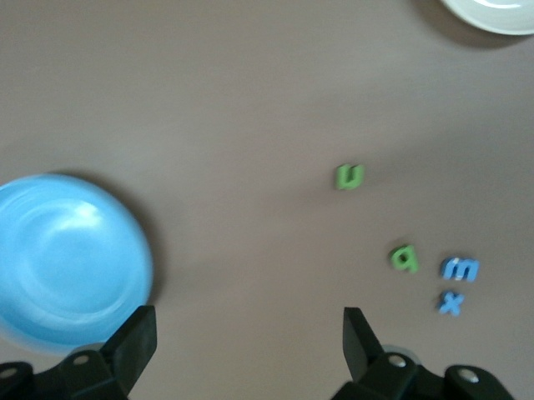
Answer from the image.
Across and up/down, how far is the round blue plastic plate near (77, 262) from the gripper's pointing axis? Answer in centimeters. Go 20.5 cm to the left and 2.0 cm down.
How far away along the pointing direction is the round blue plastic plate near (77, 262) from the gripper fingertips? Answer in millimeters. 193 mm.
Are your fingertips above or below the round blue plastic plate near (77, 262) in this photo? The fingertips appear below the round blue plastic plate near (77, 262) in the photo.
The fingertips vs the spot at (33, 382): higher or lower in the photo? In the photo, the fingertips appear higher than the spot at (33, 382).
